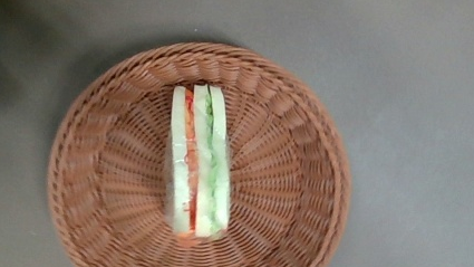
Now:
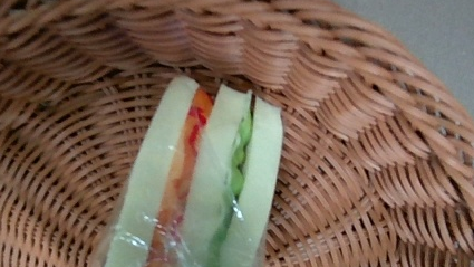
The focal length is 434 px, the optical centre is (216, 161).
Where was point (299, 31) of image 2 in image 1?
[216, 57]
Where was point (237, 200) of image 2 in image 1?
[213, 125]
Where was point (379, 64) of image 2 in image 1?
[247, 60]
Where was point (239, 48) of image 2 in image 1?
[197, 69]
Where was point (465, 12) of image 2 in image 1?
[285, 27]
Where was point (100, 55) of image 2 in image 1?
[142, 88]
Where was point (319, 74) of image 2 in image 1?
[229, 70]
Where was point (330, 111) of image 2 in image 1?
[241, 83]
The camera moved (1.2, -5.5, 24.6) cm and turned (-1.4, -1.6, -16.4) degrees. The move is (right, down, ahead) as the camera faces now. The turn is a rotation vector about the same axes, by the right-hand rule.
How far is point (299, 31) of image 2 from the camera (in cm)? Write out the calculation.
Match in image 1: (216, 57)
Lens distortion: small
With the camera's turn undone = (216, 57) rotated by (1.4, 1.6, 16.4) degrees = (259, 52)
Parallax in x = 259 - 299 = -40 px
Pixels from centre = 259 - 216 = 43 px
Depth = (focal length * move right - pixels from centre * move ahead) / parallax = (434 * 1.2 - 43 * 24.6) / (-40) = (520.8 - 1057.8) / (-40) = -537 / (-40) = 13.4 cm
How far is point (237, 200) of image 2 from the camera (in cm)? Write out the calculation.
Match in image 1: (213, 125)
Lens distortion: small
With the camera's turn undone = (213, 125) rotated by (1.4, 1.6, 16.4) degrees = (237, 117)
Parallax in y = 117 - 200 = -83 px
Pixels from centre = 117 - 161 = -44 px
Depth = (focal length * move down - pixels from centre * move ahead) / parallax = (434 * (-5.5) - (-44) * 24.6) / (-83) = (-2387 - (-1082.4)) / (-83) = -1304.6 / (-83) = 15.7 cm
